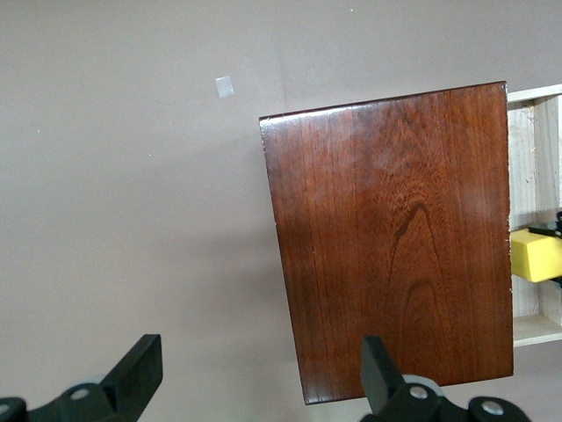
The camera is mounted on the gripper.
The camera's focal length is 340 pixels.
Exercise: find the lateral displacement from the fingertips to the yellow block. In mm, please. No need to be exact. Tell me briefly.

321 mm to the right, roughly.

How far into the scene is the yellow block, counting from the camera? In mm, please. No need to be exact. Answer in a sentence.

The yellow block sits about 416 mm away.

